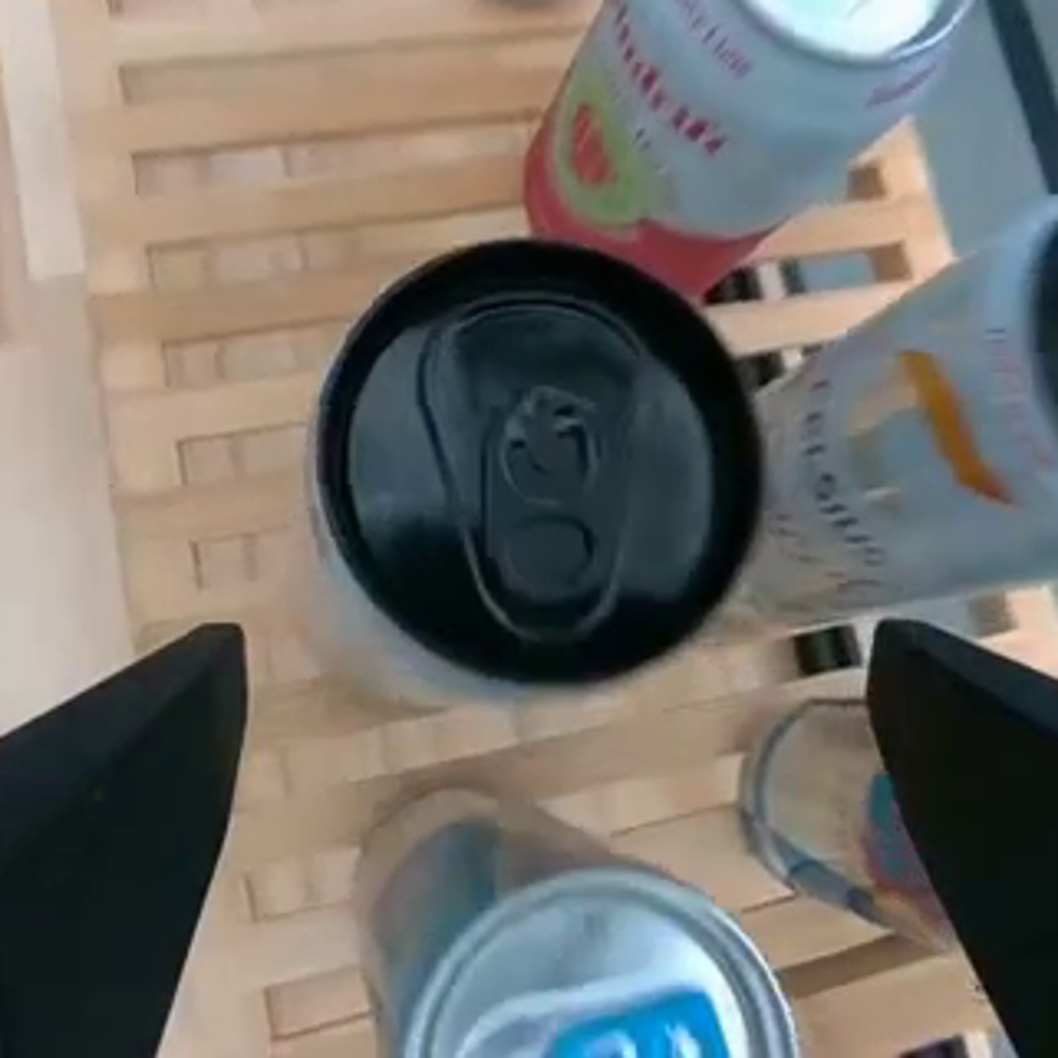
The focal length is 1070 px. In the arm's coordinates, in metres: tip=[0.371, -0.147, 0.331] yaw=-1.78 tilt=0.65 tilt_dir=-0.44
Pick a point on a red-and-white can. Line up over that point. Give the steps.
Red-and-white can: at (772, 21)
Going straight down, the gripper lands at: (546, 668)
Error right in the image ~ 0.050 m
Error up in the image ~ 0.117 m
Image right, in the arm's axes = (cos(yaw), sin(yaw)) = (cos(-1.78), sin(-1.78)) = (-0.208, -0.978)
Image up, in the arm's axes = (-sin(yaw), cos(yaw)) = (0.978, -0.208)
Move = error right * image right + error up * image up = 0.050 * (-0.208, -0.978) + 0.117 * (0.978, -0.208) = (0.104, -0.073) m
Target = tip + move = (0.371, -0.147) + (0.104, -0.073) = (0.475, -0.220) m
Length of the move = sqrt(0.104**2 + (-0.073)**2) = 0.127 m
Lined up before the move (within 0.02 m)? 0.127 >= 0.02, so no
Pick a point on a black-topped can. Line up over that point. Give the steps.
Black-topped can: at (542, 505)
Going straight down, the gripper lands at: (546, 668)
Error right in the image ~ -0.001 m
Error up in the image ~ 0.018 m
Image right, in the arm's axes = (cos(yaw), sin(yaw)) = (cos(-1.78), sin(-1.78)) = (-0.208, -0.978)
Image up, in the arm's axes = (-sin(yaw), cos(yaw)) = (0.978, -0.208)
Move = error right * image right + error up * image up = -0.001 * (-0.208, -0.978) + 0.018 * (0.978, -0.208) = (0.018, -0.003) m
Target = tip + move = (0.371, -0.147) + (0.018, -0.003) = (0.389, -0.150) m
Length of the move = sqrt(0.018**2 + (-0.003)**2) = 0.018 m
Lined up before the move (within 0.02 m)? 0.018 < 0.02, so yes
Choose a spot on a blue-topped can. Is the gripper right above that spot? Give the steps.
Blue-topped can: at (561, 983)
Going straight down, the gripper lands at: (546, 668)
Error right in the image ~ 0.008 m
Error up in the image ~ -0.037 m
Image right, in the arm's axes = (cos(yaw), sin(yaw)) = (cos(-1.78), sin(-1.78)) = (-0.208, -0.978)
Image up, in the arm's axes = (-sin(yaw), cos(yaw)) = (0.978, -0.208)
Move = error right * image right + error up * image up = 0.008 * (-0.208, -0.978) + (-0.037) * (0.978, -0.208) = (-0.038, 0.000) m
Target = tip + move = (0.371, -0.147) + (-0.038, 0.000) = (0.333, -0.147) m
Length of the move = sqrt((-0.038)**2 + 0.000**2) = 0.038 m
Lined up (within 0.02 m)? 0.038 >= 0.02, so no
